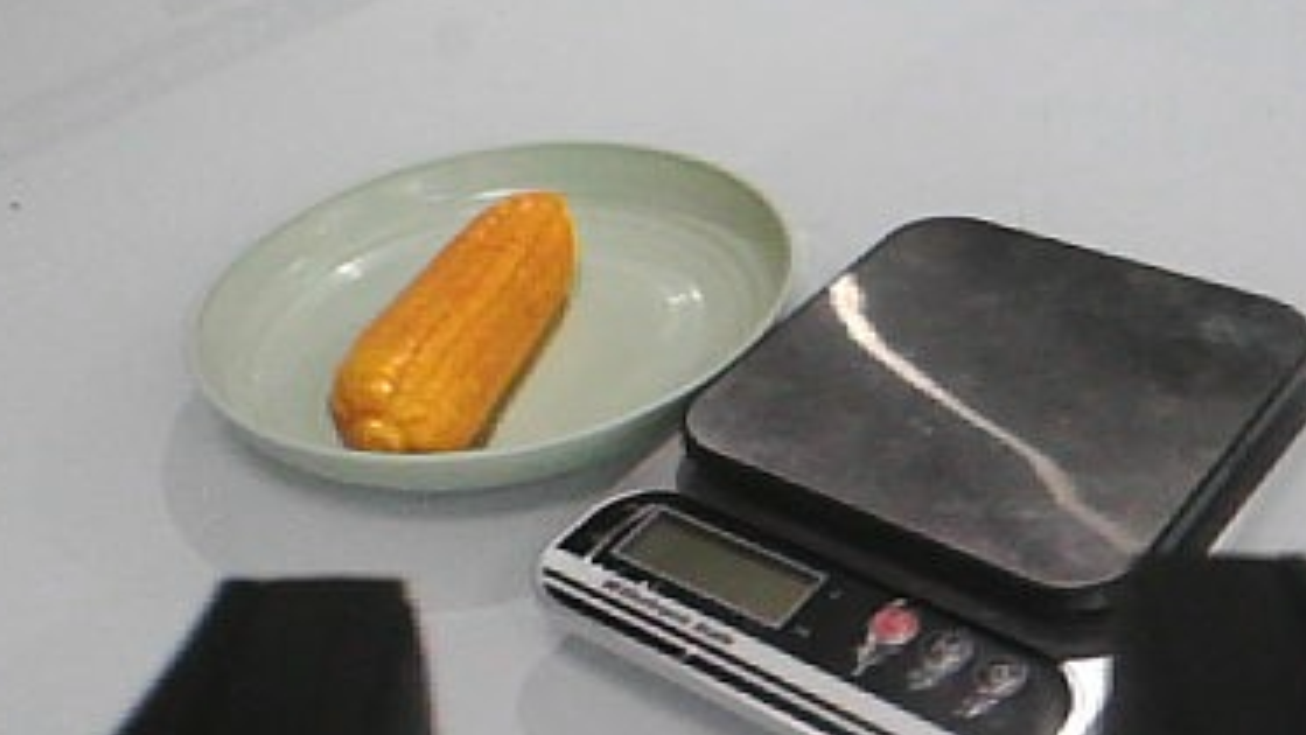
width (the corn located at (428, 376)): 1.7 in.
